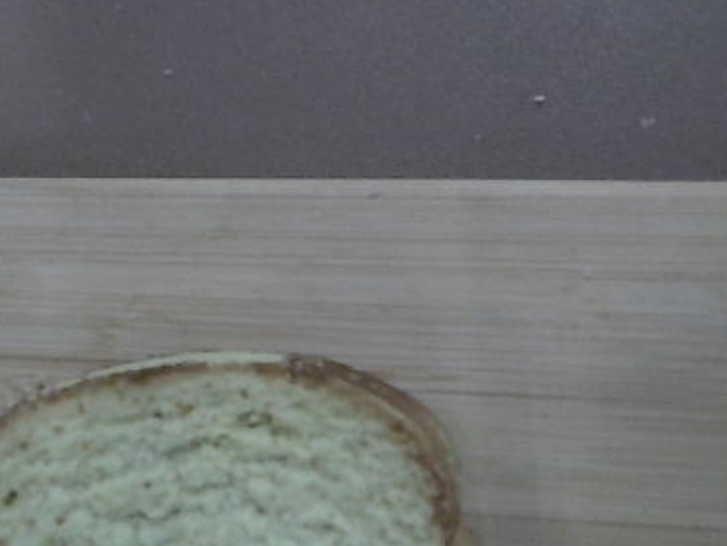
A string stretched from the point at column 488, row 423 to the point at column 547, row 130 would measure 0.065 m.
Seen from the camera, the point at column 488, row 423 lies at a depth of 0.176 m.
The point at column 145, row 310 lies at a distance from the point at column 663, row 288 of about 0.101 m.
Measured from the camera, the point at column 145, row 310 is 0.182 m away.
The point at column 655, row 456 appears at a camera distance of 0.174 m.
